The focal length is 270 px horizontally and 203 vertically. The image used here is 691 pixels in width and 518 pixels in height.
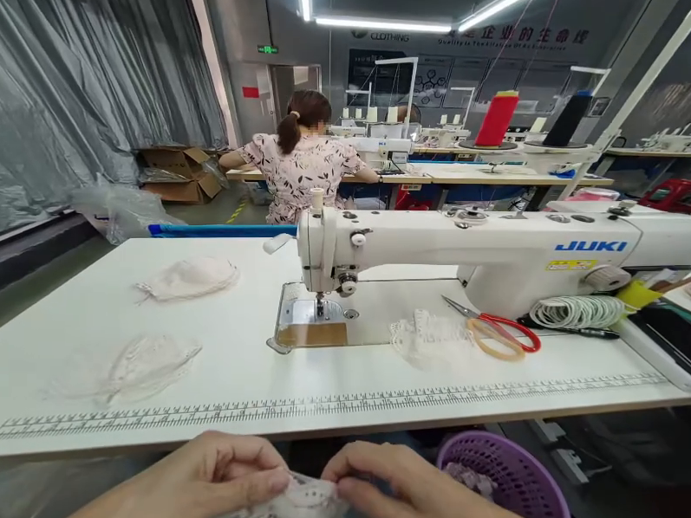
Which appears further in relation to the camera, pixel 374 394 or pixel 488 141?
pixel 488 141

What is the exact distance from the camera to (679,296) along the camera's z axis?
53.7cm

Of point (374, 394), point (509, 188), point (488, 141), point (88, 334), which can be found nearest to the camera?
point (374, 394)

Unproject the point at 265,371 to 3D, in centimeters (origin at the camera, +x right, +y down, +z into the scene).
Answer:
(-9.9, 18.7, 33.2)

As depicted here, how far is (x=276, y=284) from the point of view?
0.505 m

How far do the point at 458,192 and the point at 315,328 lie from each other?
1.882m

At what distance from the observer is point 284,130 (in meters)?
1.020

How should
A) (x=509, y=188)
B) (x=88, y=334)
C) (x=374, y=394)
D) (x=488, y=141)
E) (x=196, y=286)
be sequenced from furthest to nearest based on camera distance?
(x=509, y=188)
(x=488, y=141)
(x=196, y=286)
(x=88, y=334)
(x=374, y=394)

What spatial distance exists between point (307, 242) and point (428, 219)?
147 mm

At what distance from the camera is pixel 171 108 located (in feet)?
9.811

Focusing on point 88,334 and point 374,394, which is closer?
point 374,394

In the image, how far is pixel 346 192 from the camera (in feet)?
5.763

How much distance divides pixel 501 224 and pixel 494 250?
1.66 inches

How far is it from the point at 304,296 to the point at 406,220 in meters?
0.257

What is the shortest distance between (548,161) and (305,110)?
1.538 m

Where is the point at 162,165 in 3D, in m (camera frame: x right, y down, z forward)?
(-1.739, -1.184, 2.613)

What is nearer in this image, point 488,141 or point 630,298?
point 630,298

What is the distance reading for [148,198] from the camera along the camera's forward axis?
6.389 ft

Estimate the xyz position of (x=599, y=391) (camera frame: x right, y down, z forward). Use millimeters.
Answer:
(317, 220, 332)

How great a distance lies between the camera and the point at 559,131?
0.521m

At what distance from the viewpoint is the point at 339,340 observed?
1.257ft

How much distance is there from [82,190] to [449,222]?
8.368ft

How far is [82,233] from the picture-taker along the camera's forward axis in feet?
6.468
